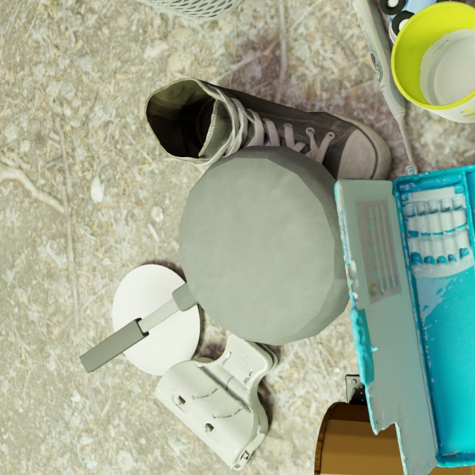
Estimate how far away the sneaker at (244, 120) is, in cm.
59.2
